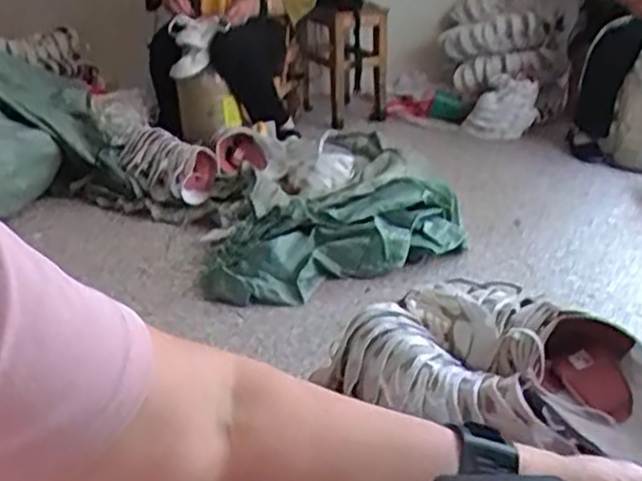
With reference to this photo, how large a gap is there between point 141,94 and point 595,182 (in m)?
1.522

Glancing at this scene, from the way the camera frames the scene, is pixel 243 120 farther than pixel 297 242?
Yes

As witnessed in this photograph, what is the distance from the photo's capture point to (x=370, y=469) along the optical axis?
0.366 metres

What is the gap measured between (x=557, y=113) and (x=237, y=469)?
8.315 feet

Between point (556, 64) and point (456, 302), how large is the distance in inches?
75.10

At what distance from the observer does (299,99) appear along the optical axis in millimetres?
2875

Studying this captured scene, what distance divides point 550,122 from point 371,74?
0.674 meters

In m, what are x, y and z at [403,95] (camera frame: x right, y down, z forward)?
(0.317, -0.561, 2.894)

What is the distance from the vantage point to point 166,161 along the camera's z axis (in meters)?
2.208

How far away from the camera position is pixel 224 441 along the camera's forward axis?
0.351m

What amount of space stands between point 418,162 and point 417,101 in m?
0.495

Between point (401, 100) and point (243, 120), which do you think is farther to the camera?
point (401, 100)

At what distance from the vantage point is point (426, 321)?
1.178 meters

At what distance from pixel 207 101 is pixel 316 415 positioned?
2.055 metres

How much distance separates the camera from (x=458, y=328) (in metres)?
1.145

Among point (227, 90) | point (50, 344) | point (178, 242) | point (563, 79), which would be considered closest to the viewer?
point (50, 344)

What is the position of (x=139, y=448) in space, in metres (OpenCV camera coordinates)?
(-0.074, 0.085, 0.310)

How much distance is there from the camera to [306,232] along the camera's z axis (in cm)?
181.3

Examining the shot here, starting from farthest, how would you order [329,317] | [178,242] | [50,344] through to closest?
[178,242], [329,317], [50,344]

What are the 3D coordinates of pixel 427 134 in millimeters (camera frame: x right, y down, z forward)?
(382, -380, 2675)

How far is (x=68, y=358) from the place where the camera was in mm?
281

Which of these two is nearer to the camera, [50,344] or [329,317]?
[50,344]

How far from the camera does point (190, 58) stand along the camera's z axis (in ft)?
7.526
